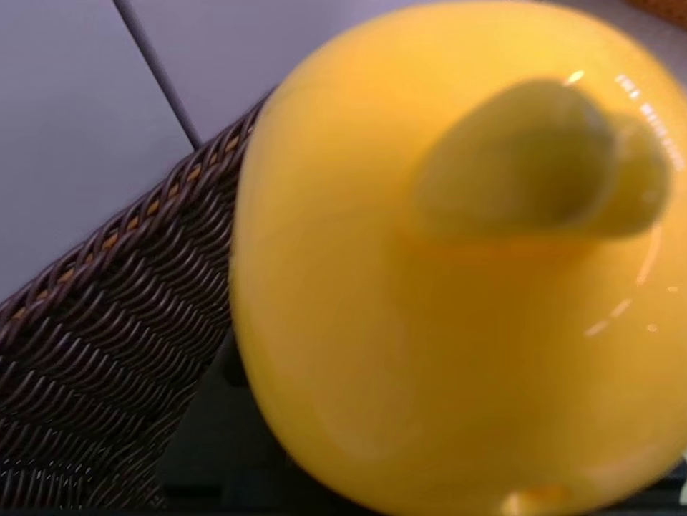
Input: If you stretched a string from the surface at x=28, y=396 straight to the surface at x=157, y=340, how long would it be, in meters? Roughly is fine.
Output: Close to 0.05 m.
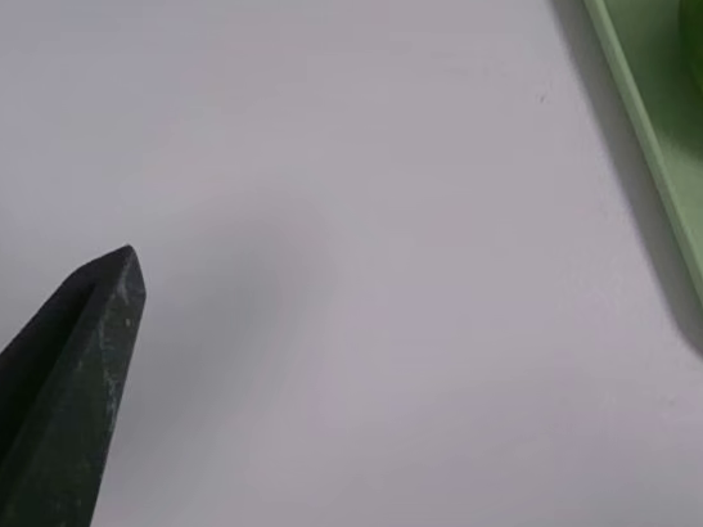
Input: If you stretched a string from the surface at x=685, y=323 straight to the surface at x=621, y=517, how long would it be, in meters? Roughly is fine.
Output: Close to 0.06 m.
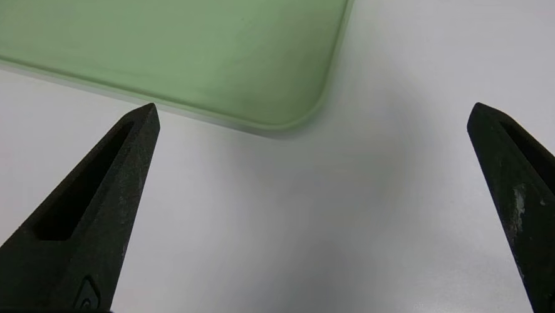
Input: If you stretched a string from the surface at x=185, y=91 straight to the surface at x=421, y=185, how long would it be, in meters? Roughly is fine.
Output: Close to 0.16 m.
